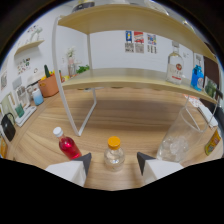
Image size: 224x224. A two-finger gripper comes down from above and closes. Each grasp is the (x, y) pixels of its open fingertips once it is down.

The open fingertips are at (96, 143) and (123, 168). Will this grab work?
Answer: Yes

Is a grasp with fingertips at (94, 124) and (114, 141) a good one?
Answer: No

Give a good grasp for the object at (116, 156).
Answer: [[102, 157], [125, 146]]

